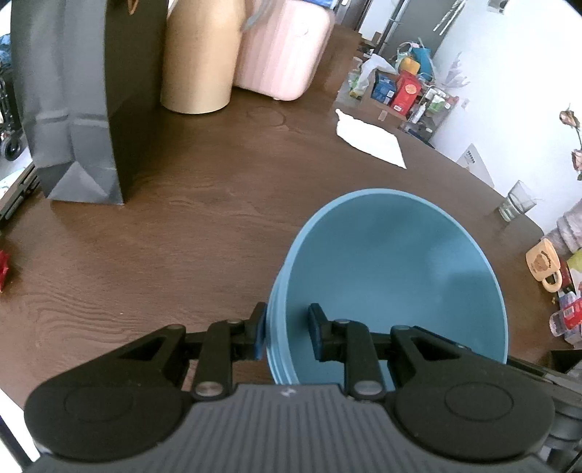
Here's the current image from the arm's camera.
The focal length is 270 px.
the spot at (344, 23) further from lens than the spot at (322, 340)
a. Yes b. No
a
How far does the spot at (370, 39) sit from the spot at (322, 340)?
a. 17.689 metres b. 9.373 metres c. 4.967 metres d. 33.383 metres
c
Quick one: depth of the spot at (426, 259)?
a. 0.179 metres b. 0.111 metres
a
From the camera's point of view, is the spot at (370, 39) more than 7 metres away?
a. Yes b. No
b
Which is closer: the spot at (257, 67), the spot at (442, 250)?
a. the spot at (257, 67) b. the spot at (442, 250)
b
